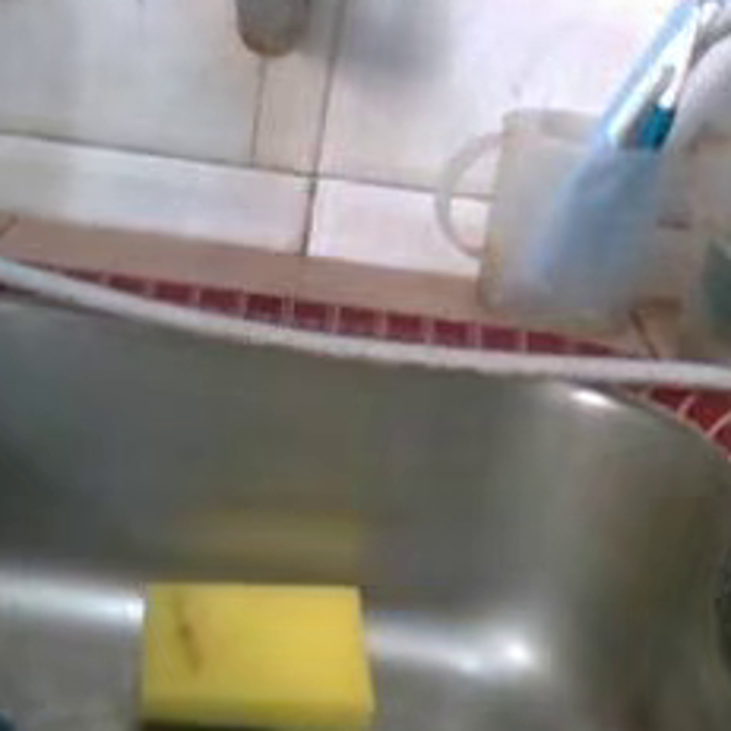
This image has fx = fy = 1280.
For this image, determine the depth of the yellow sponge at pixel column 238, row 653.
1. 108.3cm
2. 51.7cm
2. 51.7cm
